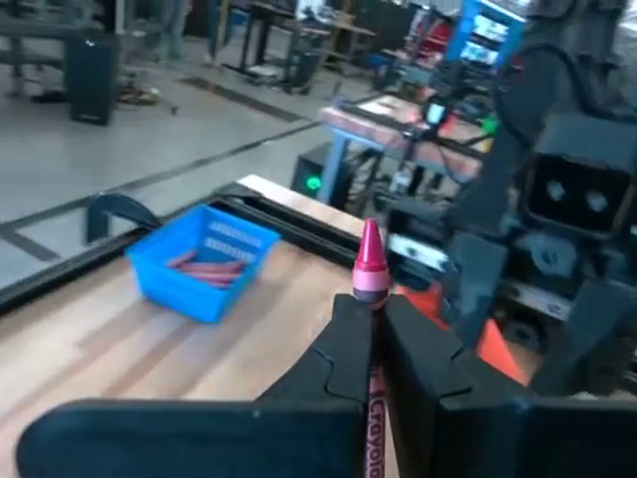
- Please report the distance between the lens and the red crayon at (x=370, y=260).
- 9.8 centimeters, roughly.
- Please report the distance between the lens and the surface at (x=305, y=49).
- 561.5 centimeters, roughly.
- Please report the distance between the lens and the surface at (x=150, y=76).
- 466.7 centimeters, roughly.
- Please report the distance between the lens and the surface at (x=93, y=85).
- 312.5 centimeters, roughly.
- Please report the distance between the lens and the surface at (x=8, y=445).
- 30.5 centimeters, roughly.
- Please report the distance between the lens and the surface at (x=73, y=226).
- 203.7 centimeters, roughly.
